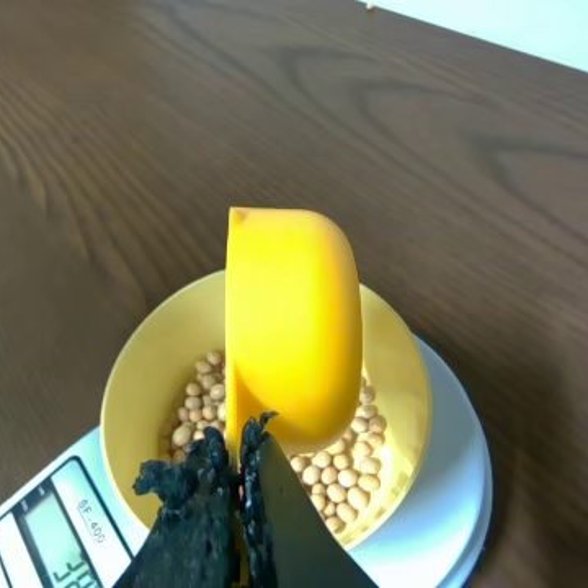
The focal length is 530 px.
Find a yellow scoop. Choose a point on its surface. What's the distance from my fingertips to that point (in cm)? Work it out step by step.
Where the fingertips would meet: at (217, 485), depth ≈ 9.5 cm
Yellow scoop: at (294, 302), depth ≈ 11.1 cm
Forward = object depth − fingertip depth = 11.1 − 9.5 = 1.6 cm
Right of the fingertips ≈ 1.6 cm
Down from the fingertips ≈ -3.2 cm
Total distance = √(forward² + right² + down²) = √(1.6² + 1.6² + (-3.2)²) = 3.9 cm
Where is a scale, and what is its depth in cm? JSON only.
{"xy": [62, 538], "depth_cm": 24.2}
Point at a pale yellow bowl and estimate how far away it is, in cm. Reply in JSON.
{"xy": [178, 334], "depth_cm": 23.4}
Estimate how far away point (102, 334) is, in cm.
33.1
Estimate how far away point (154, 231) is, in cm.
37.4
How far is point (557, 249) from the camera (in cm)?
29.5
